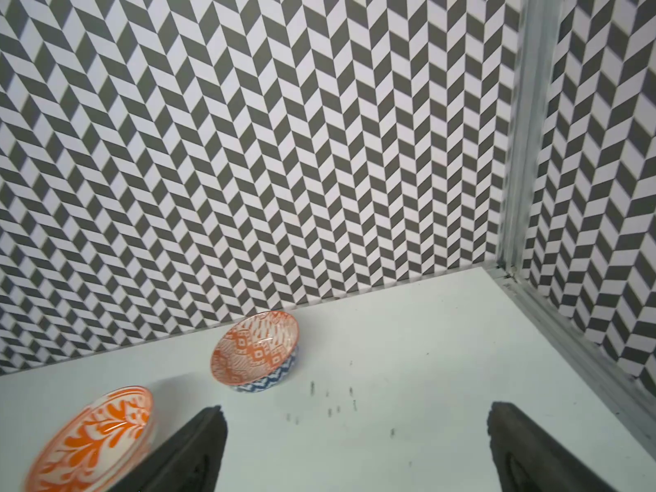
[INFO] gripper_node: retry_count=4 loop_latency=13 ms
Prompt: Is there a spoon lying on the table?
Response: No

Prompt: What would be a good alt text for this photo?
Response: Orange-patterned bowls sit on a white surface in front of walls covered in a dark grey and white zigzag pattern.

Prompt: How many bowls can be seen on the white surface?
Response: Two bowls

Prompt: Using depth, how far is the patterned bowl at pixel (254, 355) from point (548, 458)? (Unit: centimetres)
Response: approximately 39.3 centimeters

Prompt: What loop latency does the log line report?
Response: 13 ms

